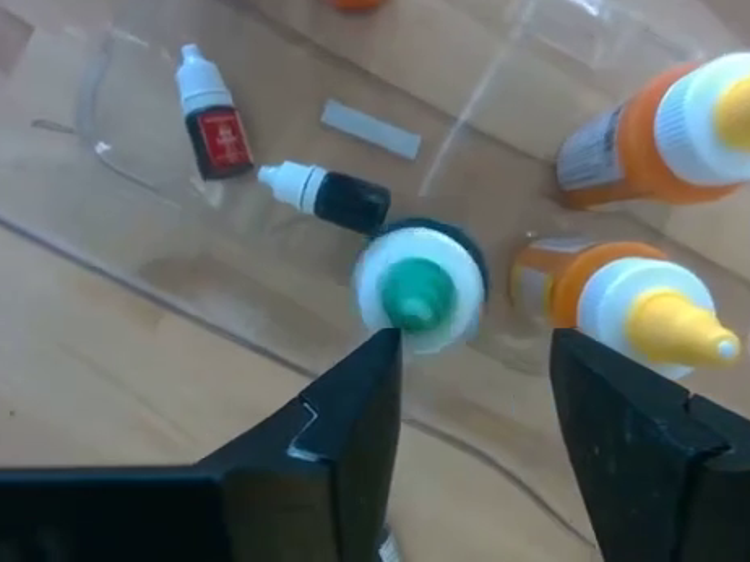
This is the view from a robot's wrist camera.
Question: from the fingertips, is the small red-labelled bottle at (213, 116) under 97 millimetres away
A) No B) Yes
Answer: A

